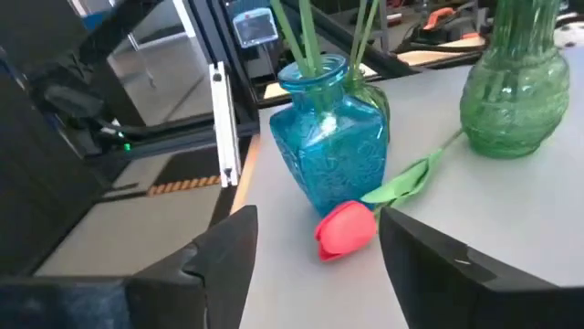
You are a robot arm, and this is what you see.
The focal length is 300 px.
jaw tips to the small green vase located at (514, 101) forward along the approach axis: 13 cm
the blue vase located at (329, 131) relative offset (hand frame): right: 1 cm, up: 1 cm and forward: 9 cm
end effector tip to the red tulip located at (345, 232) distance: 10 cm
L/R of the small green vase located at (514, 101) w.r.t. gripper: right
